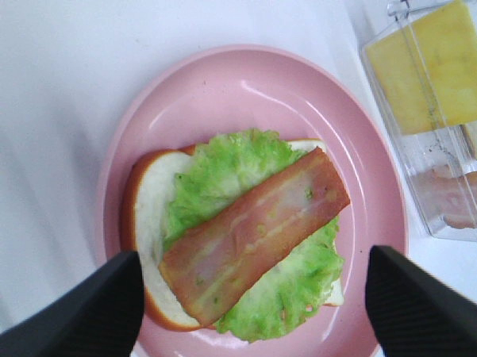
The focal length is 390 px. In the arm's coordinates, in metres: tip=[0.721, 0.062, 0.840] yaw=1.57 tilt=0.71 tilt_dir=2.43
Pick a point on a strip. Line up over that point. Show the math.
Strip: at (221, 257)
Going straight down, the gripper lands at: (166, 259)
Error right in the picture: about 0.027 m
Error up in the picture: about 0.000 m
Picture right, in the arm's axes = (cos(yaw), sin(yaw)) = (cos(1.57), sin(1.57)) = (0.001, 1.000)
Picture up, in the arm's axes = (-sin(yaw), cos(yaw)) = (-1.000, 0.001)
Move = error right * picture right + error up * picture up = 0.027 * (0.001, 1.000) + 0.000 * (-1.000, 0.001) = (0.000, 0.027) m
Goal = tip + move = (0.721, 0.062) + (0.000, 0.027) = (0.721, 0.089) m
Length of the move = sqrt(0.000^2 + 0.027^2) = 0.027 m
Lined up already (within 0.02 m)? 0.027 >= 0.02, so no
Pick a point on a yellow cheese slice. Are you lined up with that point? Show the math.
Yellow cheese slice: at (431, 67)
Going straight down, the gripper lands at: (166, 259)
Error right in the picture: about 0.184 m
Error up in the picture: about 0.133 m
Picture right, in the arm's axes = (cos(yaw), sin(yaw)) = (cos(1.57), sin(1.57)) = (0.001, 1.000)
Picture up, in the arm's axes = (-sin(yaw), cos(yaw)) = (-1.000, 0.001)
Move = error right * picture right + error up * picture up = 0.184 * (0.001, 1.000) + 0.133 * (-1.000, 0.001) = (-0.133, 0.184) m
Goal = tip + move = (0.721, 0.062) + (-0.133, 0.184) = (0.588, 0.246) m
Length of the move = sqrt((-0.133)^2 + 0.184^2) = 0.227 m
Lined up (within 0.02 m)? 0.227 >= 0.02, so no
